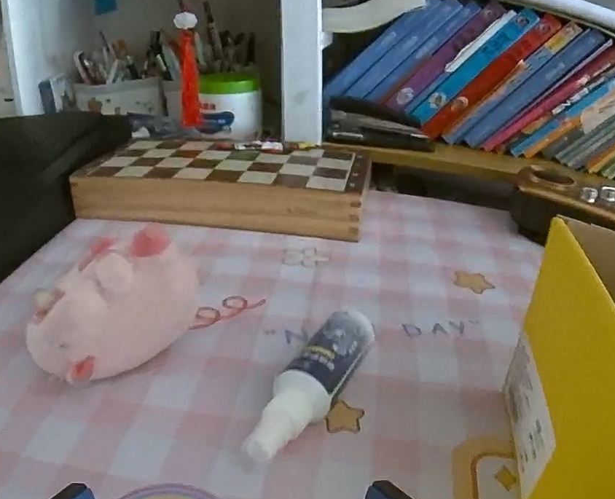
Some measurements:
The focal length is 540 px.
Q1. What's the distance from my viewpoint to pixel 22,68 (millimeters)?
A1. 691 millimeters

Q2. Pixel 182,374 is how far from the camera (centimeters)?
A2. 31.6 centimeters

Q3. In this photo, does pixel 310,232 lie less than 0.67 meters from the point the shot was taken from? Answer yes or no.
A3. Yes

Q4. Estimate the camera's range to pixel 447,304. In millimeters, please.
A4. 406 millimeters

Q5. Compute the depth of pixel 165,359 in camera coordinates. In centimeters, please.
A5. 32.9 centimeters

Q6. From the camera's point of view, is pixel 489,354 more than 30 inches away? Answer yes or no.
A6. No

